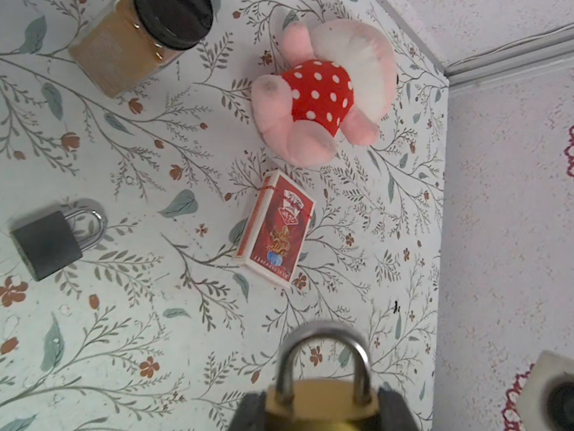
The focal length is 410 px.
**To get the jar sliding toward the brass padlock at pixel (x=321, y=414), which side of it do I hit, right or left, camera view?**
left

**If you extend the line from the pink plush through the jar beyond the jar, does it keep heading left or right horizontally?**
left

**If the image's left-right axis were kept as is, which side of the black padlock at pixel (x=52, y=249) would the pink plush be on: left or right?**
right

**Could the robot's hand more easily wrap fully around the pink plush than around the black padlock at pixel (x=52, y=249)?**
no

**Would it be wrong to call the pink plush the larger one compared with the black padlock at pixel (x=52, y=249)?**
no

**Mirror the photo across its vertical centre line. From the black padlock at pixel (x=52, y=249), which way is the brass padlock at pixel (x=321, y=414) now, left or right?**
left

